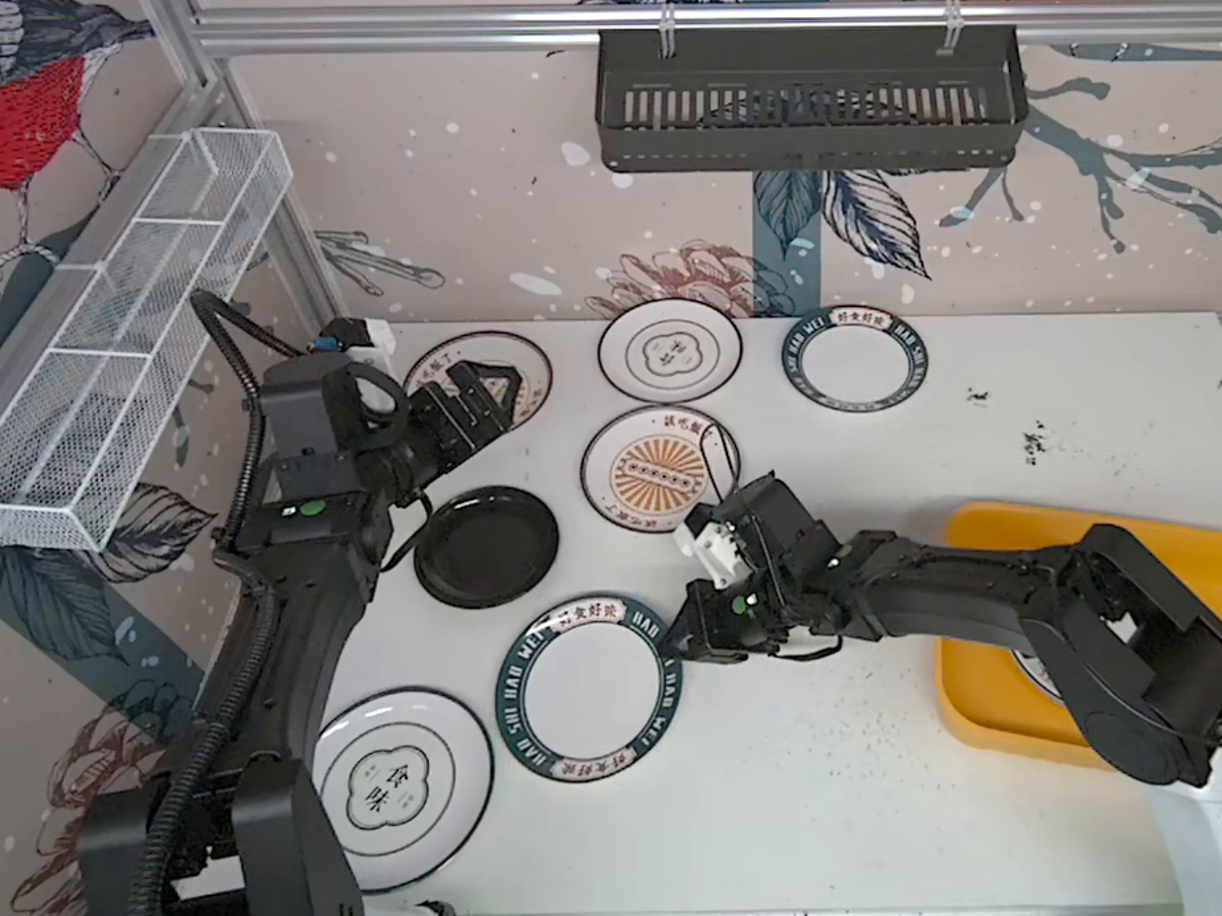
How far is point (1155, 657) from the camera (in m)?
0.56
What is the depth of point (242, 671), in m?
0.49
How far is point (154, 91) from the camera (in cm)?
92.0
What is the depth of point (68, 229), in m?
0.81
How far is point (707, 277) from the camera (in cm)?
122.3
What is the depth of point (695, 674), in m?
0.94
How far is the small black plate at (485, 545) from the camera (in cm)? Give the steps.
Opposite edges: (434, 596), (536, 494)
True size ≈ 14.8 cm
Size in pixels = √((536 − 434)² + (596 − 494)²) = 144 px
Focal length ≈ 960 px
Depth = focal length × true size / size in pixels = 960 × 14.8 / 144 = 98.7 cm
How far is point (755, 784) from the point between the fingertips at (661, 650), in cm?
15.0
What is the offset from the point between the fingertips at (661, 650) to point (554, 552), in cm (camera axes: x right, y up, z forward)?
-11.9, 8.2, 8.1
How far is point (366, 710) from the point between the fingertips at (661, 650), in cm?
27.7
